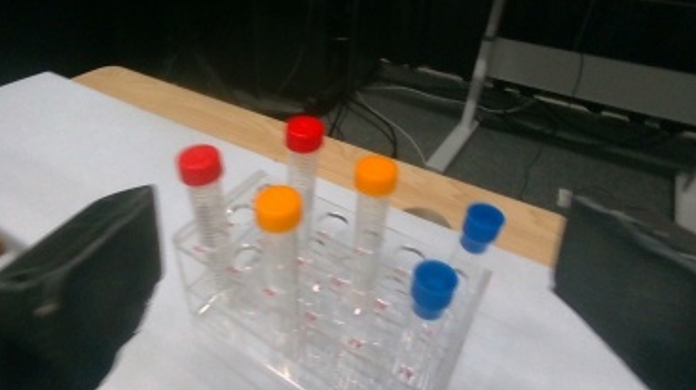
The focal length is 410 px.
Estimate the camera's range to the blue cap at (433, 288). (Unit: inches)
Around 5.8 in.

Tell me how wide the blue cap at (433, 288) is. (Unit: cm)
1.4 cm

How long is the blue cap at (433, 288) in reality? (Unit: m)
Around 0.022 m, longest side.

